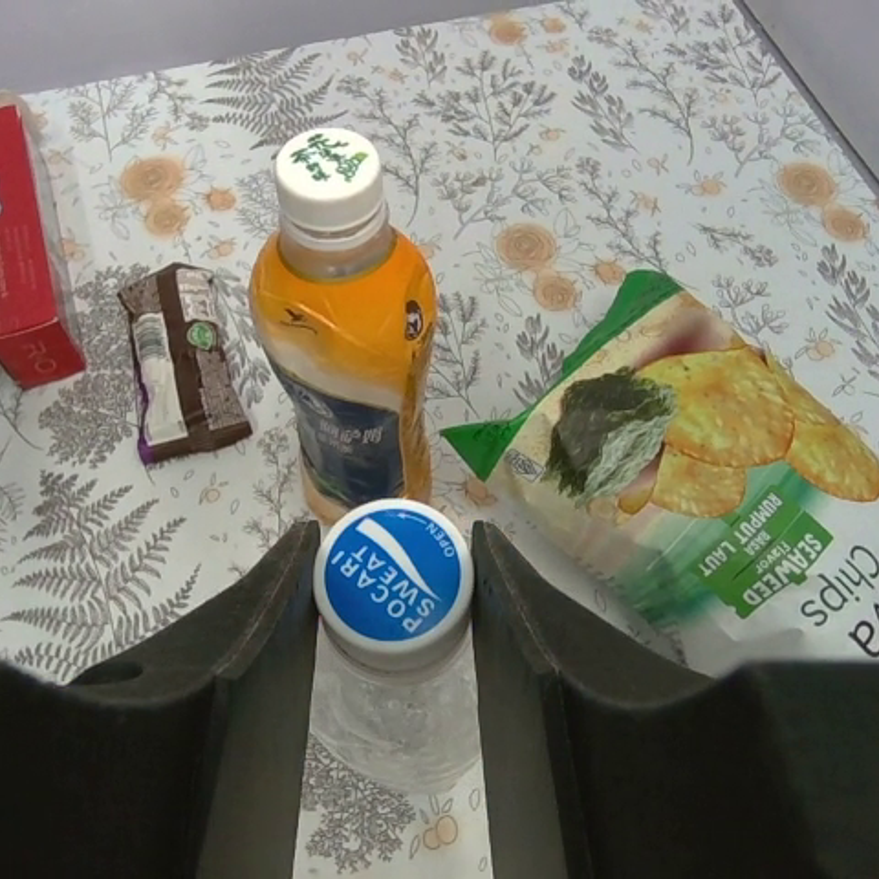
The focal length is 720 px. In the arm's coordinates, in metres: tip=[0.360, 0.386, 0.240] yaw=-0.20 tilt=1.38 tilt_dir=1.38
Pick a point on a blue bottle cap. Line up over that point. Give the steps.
Blue bottle cap: pixel (392, 568)
Spot straight below the gripper: (396, 539)
Error right in the image ≈ 0.000 m
Error up in the image ≈ -0.013 m
Image right, in the arm's axes = (cos(yaw), sin(yaw)) = (cos(-0.20), sin(-0.20)) = (0.980, -0.199)
Image up, in the arm's axes = (-sin(yaw), cos(yaw)) = (0.199, 0.980)
Move = error right × image right + error up × image up = 0.000 × (0.980, -0.199) + (-0.013) × (0.199, 0.980) = (-0.003, -0.013) m
Target = tip + move = (0.360, 0.386) + (-0.003, -0.013) = (0.357, 0.373) m
Distance to move = √((-0.003)² + (-0.013)²) = 0.013 m
Already lined up (within 0.02 m)? 0.013 < 0.02, so yes
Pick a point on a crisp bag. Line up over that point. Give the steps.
Crisp bag: pixel (672, 462)
Spot straight below the gripper: (396, 539)
Error right in the image ≈ 0.107 m
Error up in the image ≈ 0.078 m
Image right, in the arm's axes = (cos(yaw), sin(yaw)) = (cos(-0.20), sin(-0.20)) = (0.980, -0.199)
Image up, in the arm's axes = (-sin(yaw), cos(yaw)) = (0.199, 0.980)
Move = error right × image right + error up × image up = 0.107 × (0.980, -0.199) + 0.078 × (0.199, 0.980) = (0.120, 0.055) m
Target = tip + move = (0.360, 0.386) + (0.120, 0.055) = (0.480, 0.441) m
Distance to move = √(0.120² + 0.055²) = 0.132 m
Already lined up (within 0.02 m)? 0.132 ≥ 0.02, so no
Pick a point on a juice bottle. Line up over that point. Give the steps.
Juice bottle: pixel (343, 292)
Spot straight below the gripper: (396, 539)
Error right in the image ≈ -0.017 m
Error up in the image ≈ 0.088 m
Image right, in the arm's axes = (cos(yaw), sin(yaw)) = (cos(-0.20), sin(-0.20)) = (0.980, -0.199)
Image up, in the arm's axes = (-sin(yaw), cos(yaw)) = (0.199, 0.980)
Move = error right × image right + error up × image up = -0.017 × (0.980, -0.199) + 0.088 × (0.199, 0.980) = (0.001, 0.090) m
Target = tip + move = (0.360, 0.386) + (0.001, 0.090) = (0.361, 0.476) m
Distance to move = √(0.001² + 0.090²) = 0.090 m
Already lined up (within 0.02 m)? 0.090 ≥ 0.02, so no
